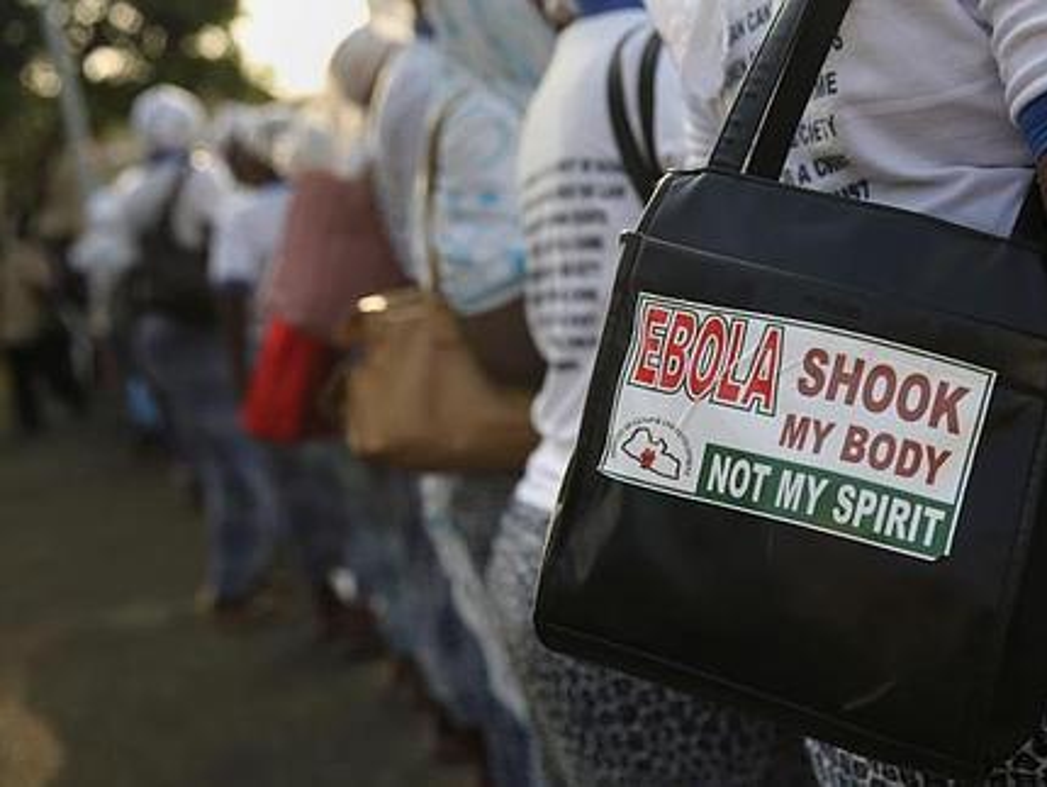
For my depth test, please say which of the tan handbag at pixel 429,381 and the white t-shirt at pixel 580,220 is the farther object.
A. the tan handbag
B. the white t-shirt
A.
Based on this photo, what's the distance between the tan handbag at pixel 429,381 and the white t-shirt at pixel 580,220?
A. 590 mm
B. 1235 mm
A.
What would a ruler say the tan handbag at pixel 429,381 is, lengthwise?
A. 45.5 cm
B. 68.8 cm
A.
